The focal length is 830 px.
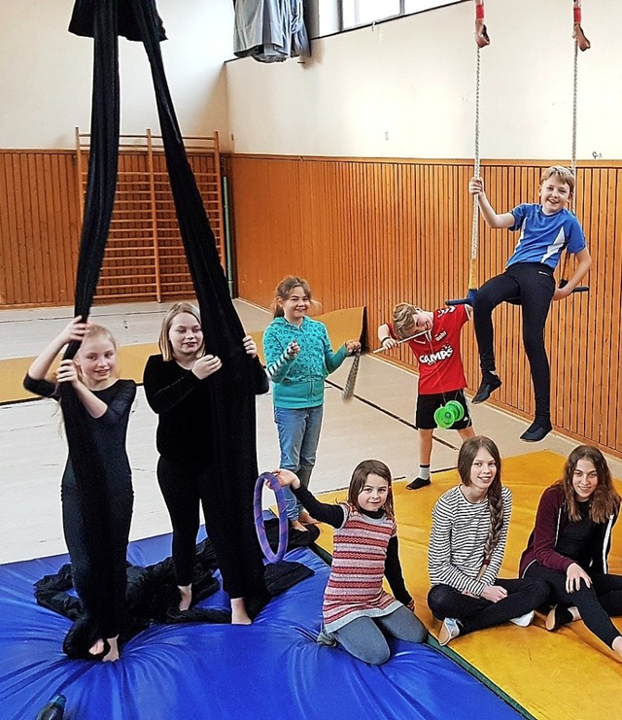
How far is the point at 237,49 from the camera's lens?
362 inches

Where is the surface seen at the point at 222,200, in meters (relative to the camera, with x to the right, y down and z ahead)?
(-1.24, -2.22, 11.62)

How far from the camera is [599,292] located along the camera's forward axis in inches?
217

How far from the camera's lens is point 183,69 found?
11109mm

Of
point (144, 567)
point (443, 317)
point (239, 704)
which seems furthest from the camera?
point (443, 317)

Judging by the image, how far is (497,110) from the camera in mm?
6289

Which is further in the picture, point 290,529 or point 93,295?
point 290,529

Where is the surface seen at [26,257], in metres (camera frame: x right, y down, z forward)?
(-3.75, -1.35, 10.98)

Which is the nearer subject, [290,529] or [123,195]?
[290,529]

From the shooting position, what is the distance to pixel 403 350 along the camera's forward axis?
7.87m

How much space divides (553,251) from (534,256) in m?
0.09

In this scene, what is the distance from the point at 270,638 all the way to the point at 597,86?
4015 millimetres

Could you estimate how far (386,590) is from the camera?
376 centimetres

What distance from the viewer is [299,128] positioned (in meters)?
9.49

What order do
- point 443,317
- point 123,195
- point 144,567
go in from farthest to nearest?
point 123,195 > point 443,317 > point 144,567

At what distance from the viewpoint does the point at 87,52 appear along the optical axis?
10.7 meters

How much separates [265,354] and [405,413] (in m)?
2.76

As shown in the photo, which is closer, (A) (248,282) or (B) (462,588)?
(B) (462,588)

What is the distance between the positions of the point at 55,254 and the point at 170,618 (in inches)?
333

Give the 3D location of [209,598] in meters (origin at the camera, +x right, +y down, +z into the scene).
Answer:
(-0.46, 1.07, 3.74)

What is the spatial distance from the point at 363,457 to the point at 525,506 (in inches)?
55.3

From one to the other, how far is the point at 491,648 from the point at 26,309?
901 centimetres

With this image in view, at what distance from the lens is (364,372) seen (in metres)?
7.89
